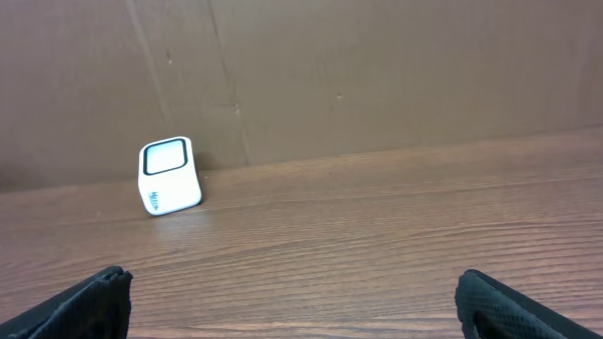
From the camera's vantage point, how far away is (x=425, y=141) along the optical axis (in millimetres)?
618

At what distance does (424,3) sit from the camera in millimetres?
513

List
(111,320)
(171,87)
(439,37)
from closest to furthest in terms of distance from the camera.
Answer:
(111,320), (439,37), (171,87)

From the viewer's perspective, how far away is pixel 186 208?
1.769 ft

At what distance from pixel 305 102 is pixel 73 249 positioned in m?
0.439

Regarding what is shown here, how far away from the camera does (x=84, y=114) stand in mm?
648

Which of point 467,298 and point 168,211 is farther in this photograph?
point 168,211

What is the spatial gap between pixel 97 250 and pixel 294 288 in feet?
1.023

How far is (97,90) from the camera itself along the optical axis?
62.2 centimetres

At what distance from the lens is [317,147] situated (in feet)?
2.100

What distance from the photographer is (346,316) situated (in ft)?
0.995

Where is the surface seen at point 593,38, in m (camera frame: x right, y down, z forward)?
(0.472, -0.212, 0.518)

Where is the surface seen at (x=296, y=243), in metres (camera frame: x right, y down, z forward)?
(-0.005, 0.094, 0.413)

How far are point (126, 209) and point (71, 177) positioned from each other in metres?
0.262

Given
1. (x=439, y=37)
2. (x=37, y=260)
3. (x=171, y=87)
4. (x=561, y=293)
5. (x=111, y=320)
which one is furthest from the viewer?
(x=171, y=87)

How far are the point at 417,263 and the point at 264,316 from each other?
0.169 m

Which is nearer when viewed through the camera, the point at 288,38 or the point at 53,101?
the point at 288,38

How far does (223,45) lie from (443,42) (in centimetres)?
37.4

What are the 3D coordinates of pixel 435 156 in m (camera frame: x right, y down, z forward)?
(0.235, -0.023, 0.568)

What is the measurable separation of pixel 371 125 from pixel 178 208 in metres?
0.372

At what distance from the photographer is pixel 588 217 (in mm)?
371

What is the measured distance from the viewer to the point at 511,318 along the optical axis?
72mm

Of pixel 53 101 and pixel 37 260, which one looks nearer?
pixel 37 260
